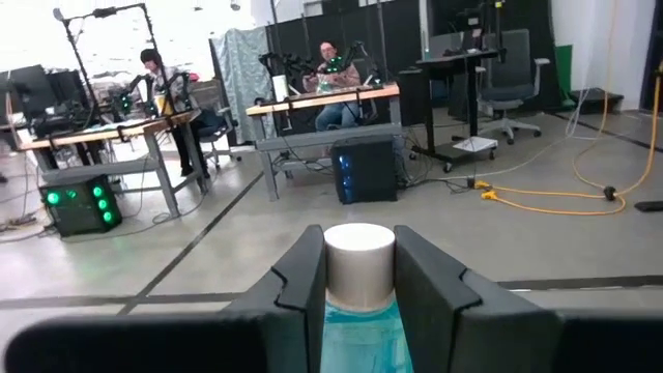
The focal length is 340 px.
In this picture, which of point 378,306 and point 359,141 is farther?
point 359,141

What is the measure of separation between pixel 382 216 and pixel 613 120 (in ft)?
10.07

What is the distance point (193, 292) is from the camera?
6.190 feet

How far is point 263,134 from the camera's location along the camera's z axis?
2.88 meters

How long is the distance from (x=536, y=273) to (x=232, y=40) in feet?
15.09

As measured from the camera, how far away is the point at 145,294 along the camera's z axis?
1943mm

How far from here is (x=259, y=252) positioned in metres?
2.19

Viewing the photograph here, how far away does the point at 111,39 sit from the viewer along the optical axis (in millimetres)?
3292

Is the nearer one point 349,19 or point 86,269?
point 86,269

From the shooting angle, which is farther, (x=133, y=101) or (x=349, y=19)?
(x=349, y=19)

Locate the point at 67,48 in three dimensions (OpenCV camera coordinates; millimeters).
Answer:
(-2773, -1433, 3509)

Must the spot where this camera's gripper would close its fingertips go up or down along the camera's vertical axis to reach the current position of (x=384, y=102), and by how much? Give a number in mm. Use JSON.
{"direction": "up", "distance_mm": 710}

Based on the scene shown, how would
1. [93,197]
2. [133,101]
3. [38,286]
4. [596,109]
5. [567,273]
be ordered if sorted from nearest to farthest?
[567,273] < [38,286] < [93,197] < [133,101] < [596,109]

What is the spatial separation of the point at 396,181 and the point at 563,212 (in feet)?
3.60

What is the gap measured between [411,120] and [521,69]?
49.65 inches

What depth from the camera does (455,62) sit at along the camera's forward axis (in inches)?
108.21

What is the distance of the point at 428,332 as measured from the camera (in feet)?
0.24

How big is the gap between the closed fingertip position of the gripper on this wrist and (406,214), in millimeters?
2311

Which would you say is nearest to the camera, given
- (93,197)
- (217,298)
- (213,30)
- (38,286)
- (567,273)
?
(567,273)

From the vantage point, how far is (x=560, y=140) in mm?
3264

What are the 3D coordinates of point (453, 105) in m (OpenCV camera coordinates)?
(1.633, -1.045, 4.439)

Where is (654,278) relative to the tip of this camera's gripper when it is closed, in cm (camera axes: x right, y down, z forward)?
(140.2, 39.3, 134.2)

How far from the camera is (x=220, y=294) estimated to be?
1823 millimetres

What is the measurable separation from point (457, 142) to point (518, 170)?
723 millimetres

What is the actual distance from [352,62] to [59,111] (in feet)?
9.53

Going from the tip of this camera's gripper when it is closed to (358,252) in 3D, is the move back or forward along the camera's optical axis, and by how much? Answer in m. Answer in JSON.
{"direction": "back", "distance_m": 0.020}

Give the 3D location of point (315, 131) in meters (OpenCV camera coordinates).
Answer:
(-0.131, -0.470, 2.990)
